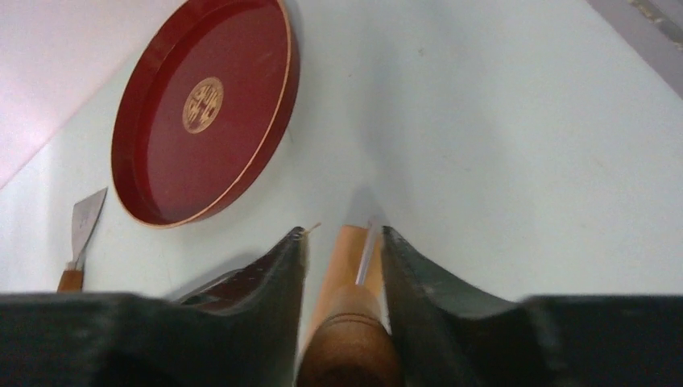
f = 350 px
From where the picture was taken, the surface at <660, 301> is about 0.035 metres away.
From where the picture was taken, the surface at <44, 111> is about 0.585 metres away.
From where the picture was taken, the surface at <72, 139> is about 0.591 metres away.
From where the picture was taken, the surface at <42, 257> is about 0.542 metres away.
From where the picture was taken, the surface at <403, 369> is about 0.097 metres away.
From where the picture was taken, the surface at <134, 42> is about 0.532 metres away.
